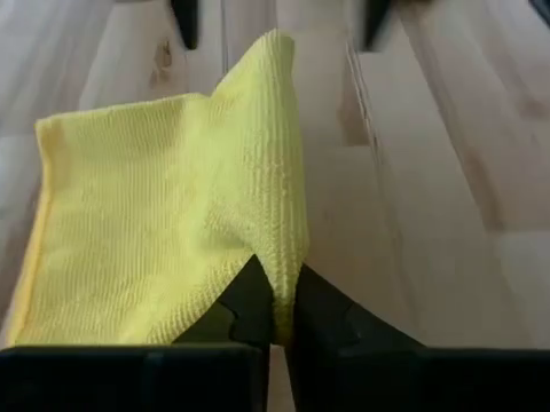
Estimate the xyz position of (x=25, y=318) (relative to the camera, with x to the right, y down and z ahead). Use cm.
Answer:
(-10.8, 4.9, 15.1)

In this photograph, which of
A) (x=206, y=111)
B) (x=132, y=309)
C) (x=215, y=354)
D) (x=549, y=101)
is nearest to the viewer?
(x=215, y=354)

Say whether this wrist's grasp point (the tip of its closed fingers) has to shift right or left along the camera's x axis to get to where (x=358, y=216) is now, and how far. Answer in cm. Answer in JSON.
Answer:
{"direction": "right", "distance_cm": 3.8}

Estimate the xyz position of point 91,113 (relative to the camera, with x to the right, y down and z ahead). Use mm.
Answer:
(-106, -53, 206)

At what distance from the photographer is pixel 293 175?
10.7cm

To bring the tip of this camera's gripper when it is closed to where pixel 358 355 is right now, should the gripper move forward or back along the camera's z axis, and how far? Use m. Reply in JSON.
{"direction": "back", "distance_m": 0.056}

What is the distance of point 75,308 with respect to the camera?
0.15 m

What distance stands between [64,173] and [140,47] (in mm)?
121

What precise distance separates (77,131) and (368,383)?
0.683ft

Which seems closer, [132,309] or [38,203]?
[132,309]

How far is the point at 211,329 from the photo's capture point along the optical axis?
6.2 centimetres

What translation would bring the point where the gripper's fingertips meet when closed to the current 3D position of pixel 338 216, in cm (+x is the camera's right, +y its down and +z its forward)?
(2.9, -1.5, 7.4)

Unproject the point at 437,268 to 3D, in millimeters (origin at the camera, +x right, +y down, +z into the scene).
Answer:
(71, 28, 169)

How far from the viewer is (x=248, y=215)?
0.11 metres

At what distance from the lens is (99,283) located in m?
0.16

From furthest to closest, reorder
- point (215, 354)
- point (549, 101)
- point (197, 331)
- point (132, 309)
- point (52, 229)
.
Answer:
point (549, 101) > point (52, 229) > point (132, 309) > point (197, 331) > point (215, 354)

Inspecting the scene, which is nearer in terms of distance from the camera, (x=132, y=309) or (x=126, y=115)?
(x=132, y=309)

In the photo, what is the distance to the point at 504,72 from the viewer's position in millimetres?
242

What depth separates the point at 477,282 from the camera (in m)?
0.17

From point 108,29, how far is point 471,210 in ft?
0.91

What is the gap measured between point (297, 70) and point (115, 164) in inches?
5.14

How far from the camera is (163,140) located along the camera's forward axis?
0.661 ft

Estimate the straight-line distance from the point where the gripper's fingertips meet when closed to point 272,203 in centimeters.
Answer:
2.2

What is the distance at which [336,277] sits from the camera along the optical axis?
0.545ft

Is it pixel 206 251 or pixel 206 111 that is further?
pixel 206 111

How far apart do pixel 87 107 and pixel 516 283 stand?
0.25 metres

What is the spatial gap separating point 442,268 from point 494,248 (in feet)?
0.09
